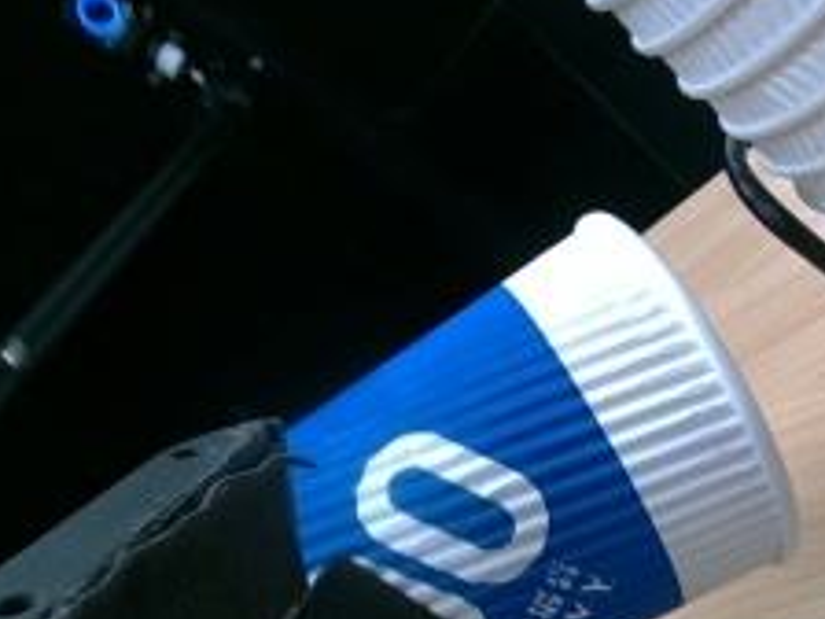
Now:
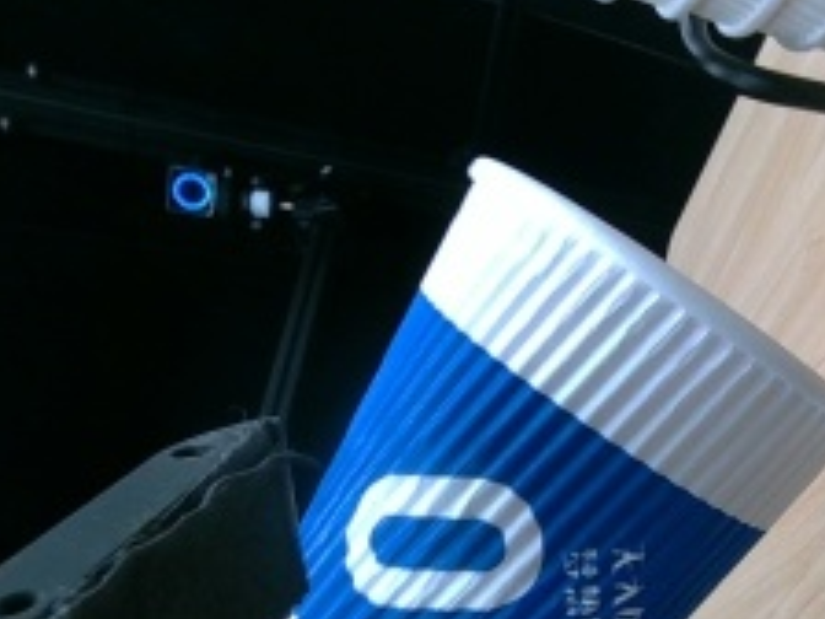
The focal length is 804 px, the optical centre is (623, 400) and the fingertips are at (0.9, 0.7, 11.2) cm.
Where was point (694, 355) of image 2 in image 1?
[719, 434]
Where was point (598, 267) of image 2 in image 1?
[679, 336]
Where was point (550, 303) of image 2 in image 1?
[628, 345]
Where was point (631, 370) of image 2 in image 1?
[666, 423]
